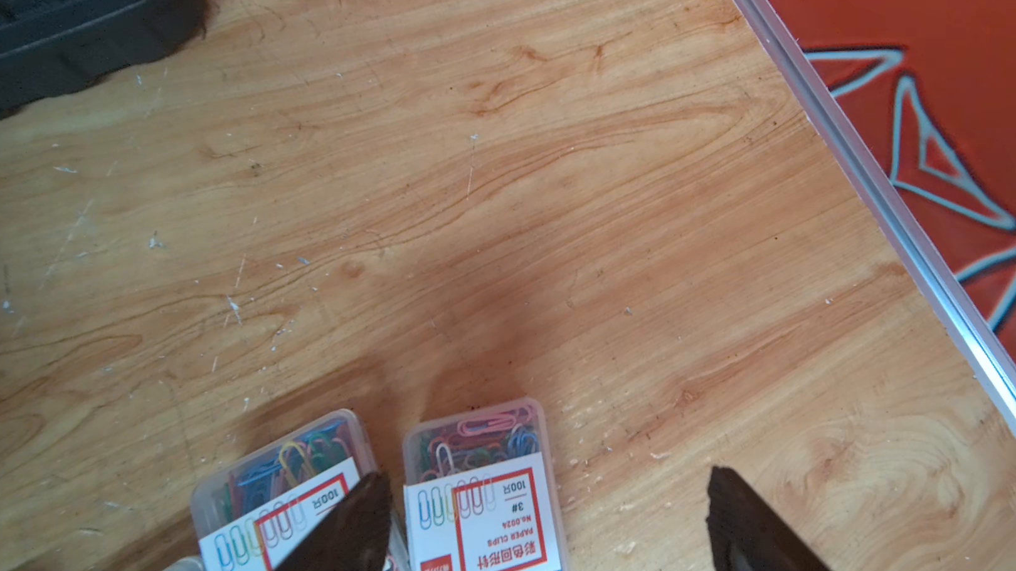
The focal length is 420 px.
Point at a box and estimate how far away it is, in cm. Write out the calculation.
Location: (483, 507)
Edge pixels: (409, 537), (560, 511)
Apparent size = sqrt((560 - 409)**2 + (537 - 511)**2) = 153 px
Real size ~ 5.1 cm
Depth = focal length * real size / apparent size = 420 * 5.1 / 153 = 14.0 cm
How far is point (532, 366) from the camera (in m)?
0.187
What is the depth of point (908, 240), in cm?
26.3
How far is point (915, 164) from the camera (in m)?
0.294
